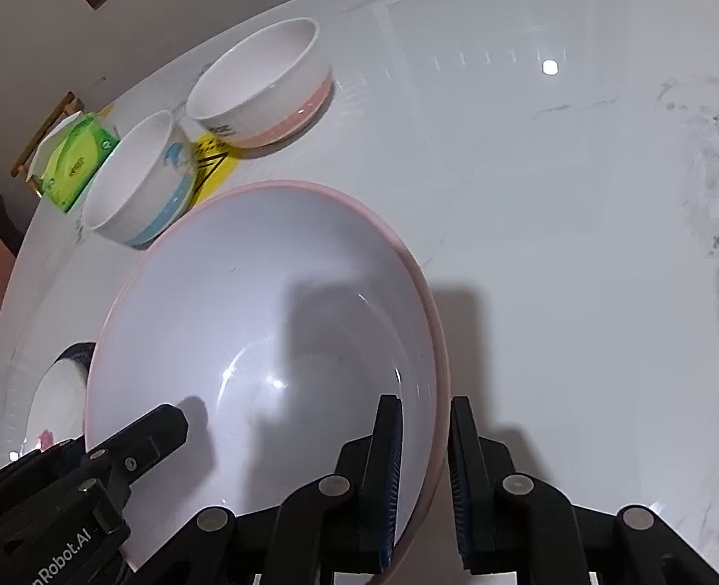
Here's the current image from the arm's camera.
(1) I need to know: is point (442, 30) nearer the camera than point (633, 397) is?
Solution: no
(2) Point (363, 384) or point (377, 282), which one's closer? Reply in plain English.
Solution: That would be point (377, 282).
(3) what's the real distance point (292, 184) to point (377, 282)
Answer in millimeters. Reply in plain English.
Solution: It comes to 49 mm.
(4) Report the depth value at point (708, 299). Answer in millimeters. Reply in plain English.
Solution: It's roughly 131 mm from the lens.
